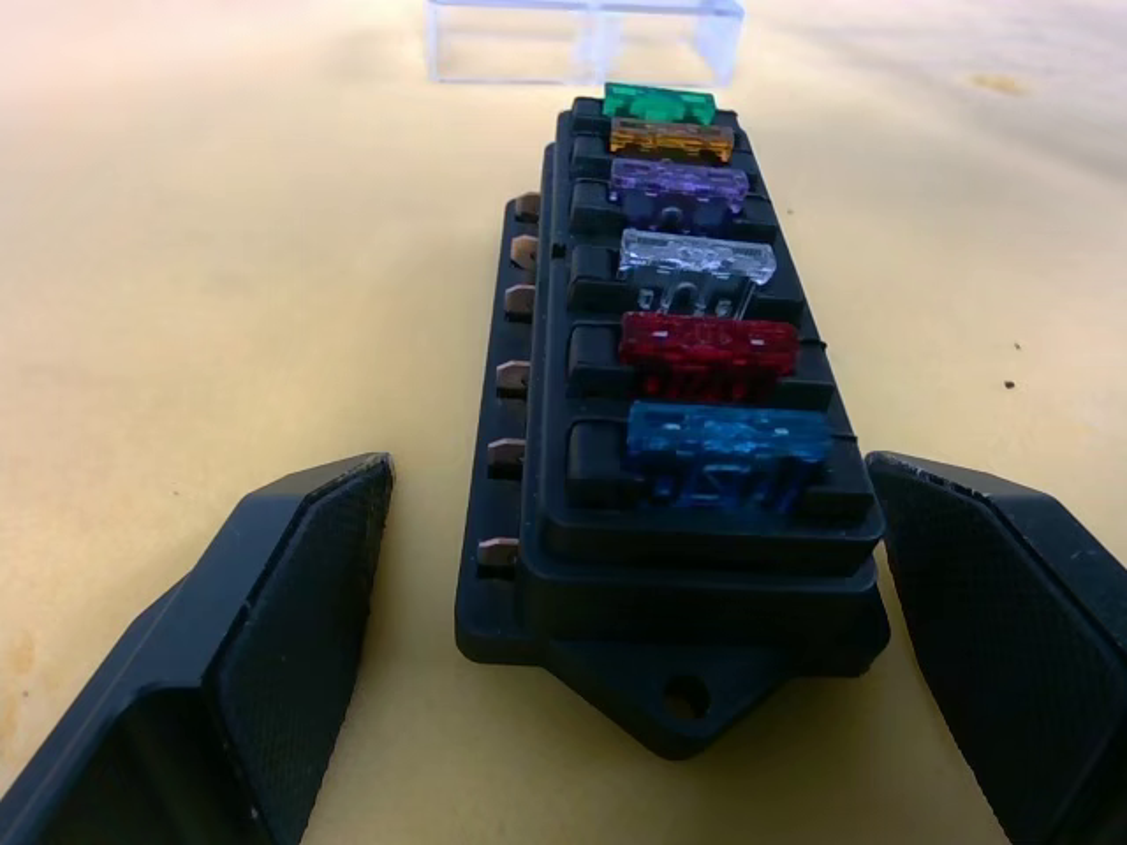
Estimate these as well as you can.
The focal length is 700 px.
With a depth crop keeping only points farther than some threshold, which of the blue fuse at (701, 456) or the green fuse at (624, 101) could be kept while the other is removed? the green fuse
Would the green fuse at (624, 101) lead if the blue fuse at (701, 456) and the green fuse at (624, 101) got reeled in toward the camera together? no
